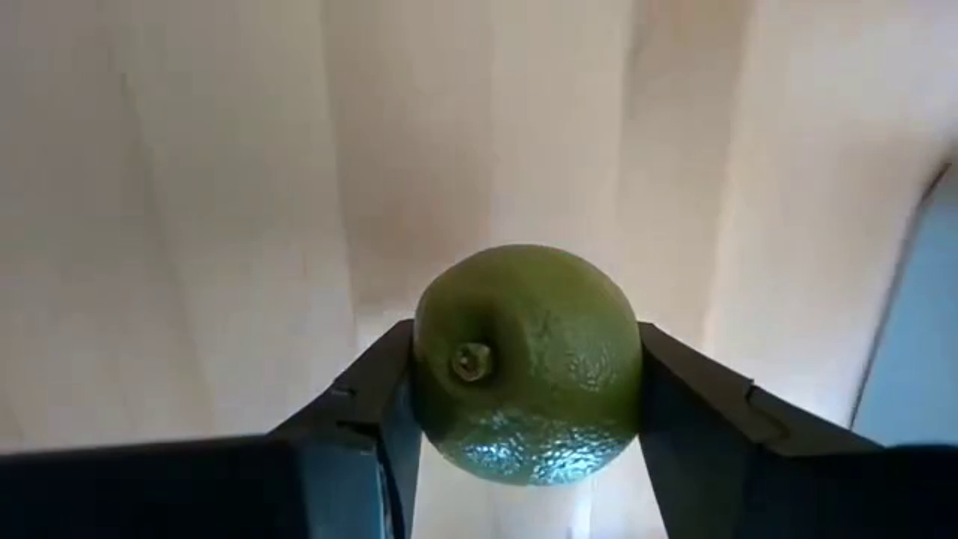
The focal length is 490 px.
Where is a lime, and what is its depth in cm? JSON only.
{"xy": [527, 349], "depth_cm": 8.0}
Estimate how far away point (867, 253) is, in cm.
21.8
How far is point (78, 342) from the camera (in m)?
0.136
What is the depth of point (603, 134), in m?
0.163
